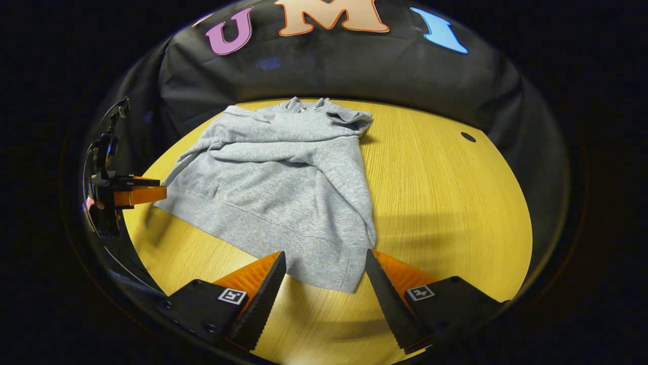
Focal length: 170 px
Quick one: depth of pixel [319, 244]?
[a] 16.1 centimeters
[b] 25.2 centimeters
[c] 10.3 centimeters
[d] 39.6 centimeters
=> a
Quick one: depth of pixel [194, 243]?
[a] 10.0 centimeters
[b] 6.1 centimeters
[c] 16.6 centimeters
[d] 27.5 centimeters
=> c
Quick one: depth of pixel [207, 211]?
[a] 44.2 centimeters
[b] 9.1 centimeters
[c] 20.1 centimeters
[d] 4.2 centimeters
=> c
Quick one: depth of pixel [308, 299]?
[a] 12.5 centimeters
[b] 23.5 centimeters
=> a
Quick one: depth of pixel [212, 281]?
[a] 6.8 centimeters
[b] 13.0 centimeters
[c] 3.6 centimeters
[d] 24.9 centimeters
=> b
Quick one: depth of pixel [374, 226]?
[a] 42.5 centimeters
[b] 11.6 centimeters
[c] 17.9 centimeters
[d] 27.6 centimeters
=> c
